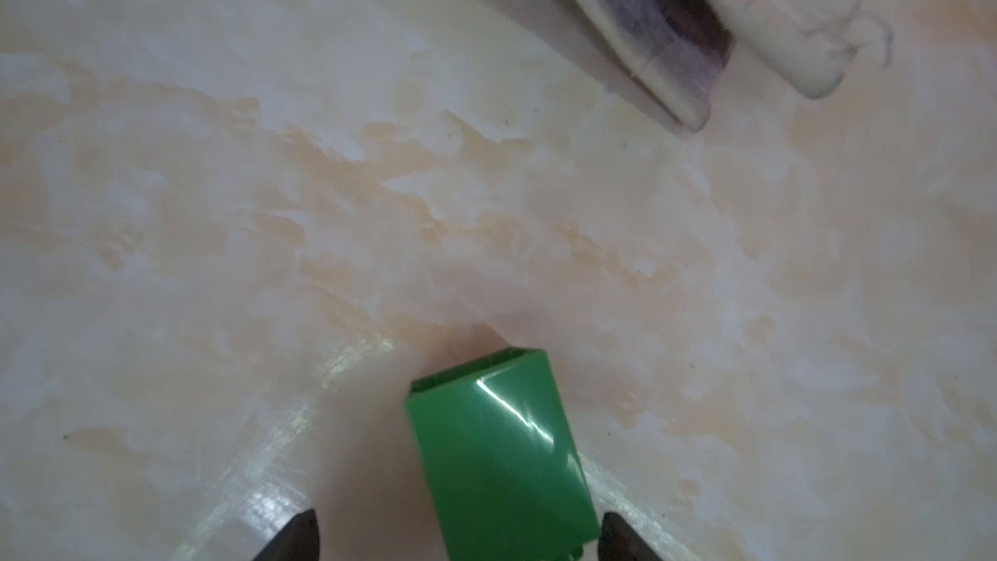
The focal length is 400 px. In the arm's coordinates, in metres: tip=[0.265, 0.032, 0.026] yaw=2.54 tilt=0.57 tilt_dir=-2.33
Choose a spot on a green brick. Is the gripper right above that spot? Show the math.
Green brick: pixel (497, 467)
Where the gripper would land: (458, 529)
Gap right in the image: about 0.006 m
Gap up in the image: about 0.018 m
Image right, in the arm's axes = (cos(yaw), sin(yaw)) = (cos(2.54), sin(2.54)) = (-0.824, 0.566)
Image up, in the arm's axes = (-sin(yaw), cos(yaw)) = (-0.566, -0.824)
Move = gap right * image right + gap up * image up = 0.006 * (-0.824, 0.566) + 0.018 * (-0.566, -0.824) = (-0.015, -0.011) m
Goal = tip + move = (0.265, 0.032) + (-0.015, -0.011) = (0.250, 0.021) m
Length of the move = sqrt((-0.015)^2 + (-0.011)^2) = 0.019 m
Lined up (within 0.02 m)? 0.019 < 0.02, so yes
